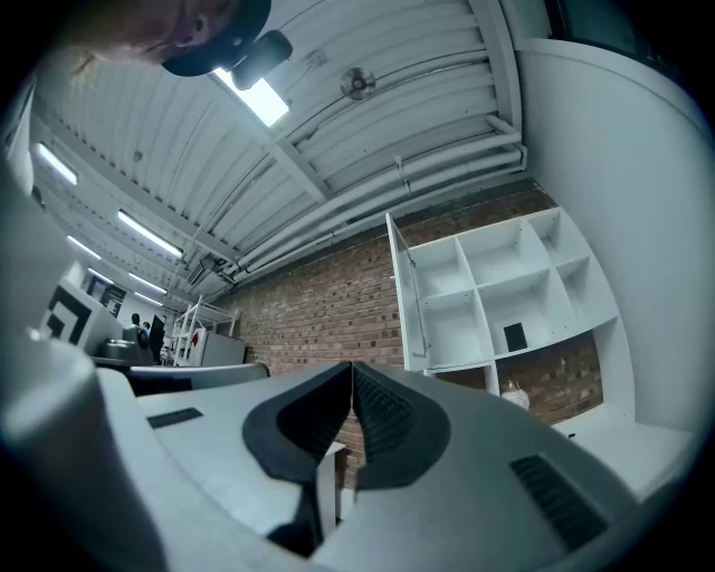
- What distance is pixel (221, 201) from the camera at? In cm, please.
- Roughly 160.2 cm.
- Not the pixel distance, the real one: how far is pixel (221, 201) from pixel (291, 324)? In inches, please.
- Roughly 66.8 in.
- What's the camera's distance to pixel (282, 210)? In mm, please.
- Roughly 1814 mm.
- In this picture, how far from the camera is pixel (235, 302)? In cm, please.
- Roughly 257.1 cm.
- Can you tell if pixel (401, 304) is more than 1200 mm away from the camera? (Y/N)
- N.
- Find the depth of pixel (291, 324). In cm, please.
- Roughly 160.6 cm.
